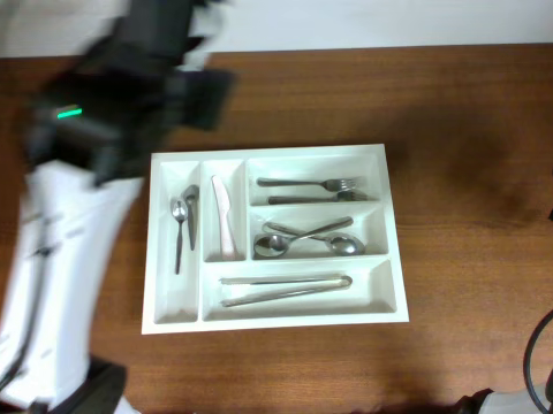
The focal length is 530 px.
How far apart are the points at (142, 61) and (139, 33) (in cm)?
2.0
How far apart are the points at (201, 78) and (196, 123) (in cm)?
4.7
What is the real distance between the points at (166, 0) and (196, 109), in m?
0.161
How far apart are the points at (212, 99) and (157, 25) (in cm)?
17.3
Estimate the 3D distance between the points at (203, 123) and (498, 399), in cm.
49.9
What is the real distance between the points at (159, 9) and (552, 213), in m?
0.641
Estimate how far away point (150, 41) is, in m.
0.391
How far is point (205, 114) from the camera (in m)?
0.567
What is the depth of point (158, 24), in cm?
39.0
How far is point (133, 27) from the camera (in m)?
0.390
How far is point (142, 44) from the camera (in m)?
0.393
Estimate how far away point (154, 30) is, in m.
0.388
